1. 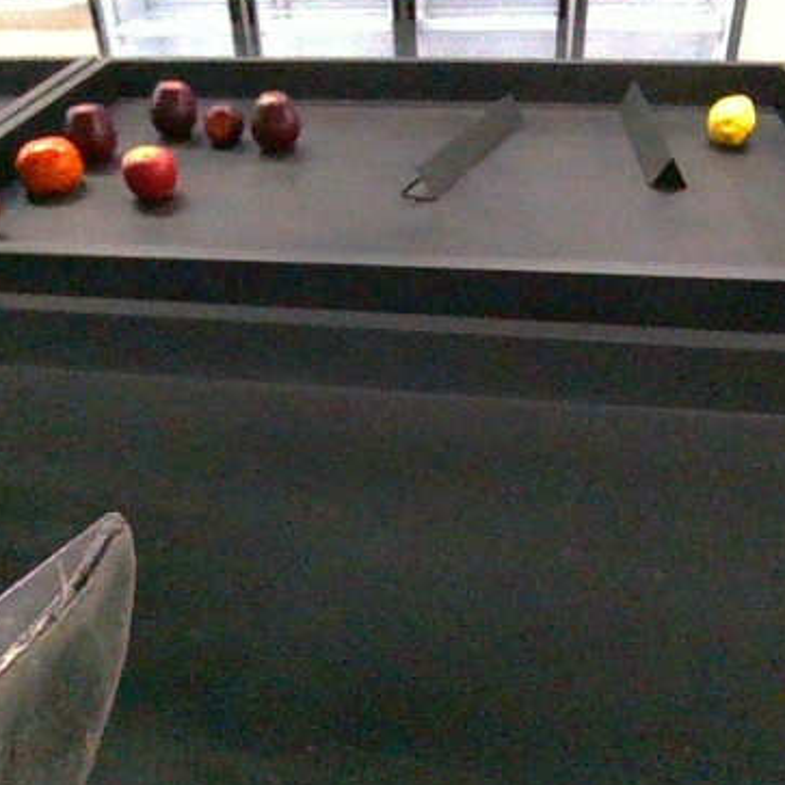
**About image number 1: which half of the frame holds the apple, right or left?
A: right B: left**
B: left

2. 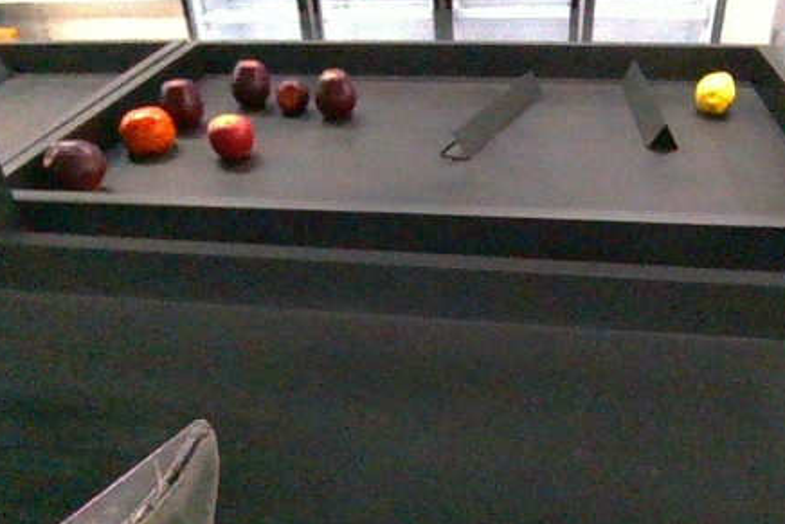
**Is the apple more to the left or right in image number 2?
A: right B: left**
B: left

